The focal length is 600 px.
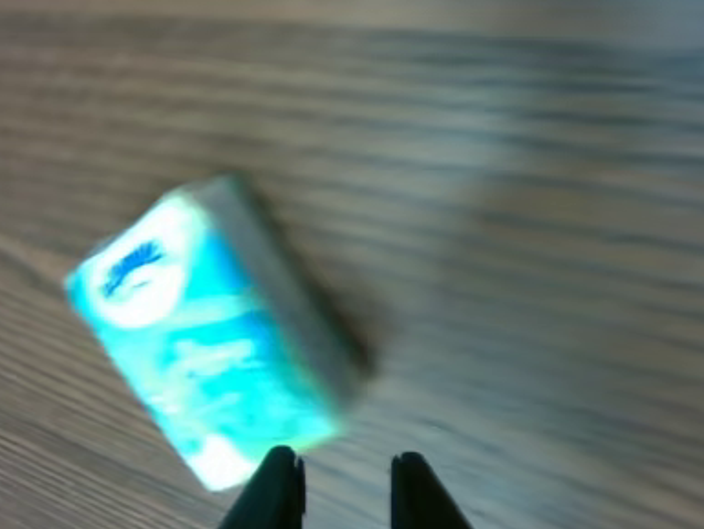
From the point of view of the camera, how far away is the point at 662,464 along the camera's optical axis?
0.151 meters

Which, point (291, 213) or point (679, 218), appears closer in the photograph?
point (679, 218)

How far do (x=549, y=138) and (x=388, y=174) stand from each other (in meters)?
0.040

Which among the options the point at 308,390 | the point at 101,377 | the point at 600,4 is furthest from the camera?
the point at 101,377

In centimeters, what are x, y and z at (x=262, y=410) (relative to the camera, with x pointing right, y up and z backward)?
(-2.2, -3.6, -14.8)

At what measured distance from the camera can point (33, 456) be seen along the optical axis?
23.1 cm

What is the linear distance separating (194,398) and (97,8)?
0.364 feet

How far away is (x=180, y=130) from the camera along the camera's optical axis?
168 mm

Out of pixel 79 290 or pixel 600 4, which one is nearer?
pixel 600 4

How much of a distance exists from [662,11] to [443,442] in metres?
0.121

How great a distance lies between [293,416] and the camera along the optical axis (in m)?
0.147

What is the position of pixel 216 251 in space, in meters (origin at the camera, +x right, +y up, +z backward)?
(-0.033, 0.003, -0.144)

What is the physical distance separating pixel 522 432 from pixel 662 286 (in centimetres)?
5.4

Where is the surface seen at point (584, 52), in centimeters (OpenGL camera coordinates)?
(5.2, 4.7, -13.0)

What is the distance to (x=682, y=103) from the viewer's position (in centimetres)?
12.7

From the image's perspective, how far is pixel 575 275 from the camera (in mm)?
145

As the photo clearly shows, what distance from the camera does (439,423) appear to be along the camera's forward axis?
16.9cm

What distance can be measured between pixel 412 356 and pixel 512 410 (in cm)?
3.1

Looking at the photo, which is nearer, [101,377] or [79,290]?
[79,290]

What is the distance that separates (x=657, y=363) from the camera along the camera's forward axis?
0.474ft

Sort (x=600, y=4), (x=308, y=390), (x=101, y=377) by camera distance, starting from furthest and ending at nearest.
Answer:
(x=101, y=377), (x=308, y=390), (x=600, y=4)

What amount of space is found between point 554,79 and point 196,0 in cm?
9.4

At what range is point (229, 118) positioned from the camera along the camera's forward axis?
0.532 ft
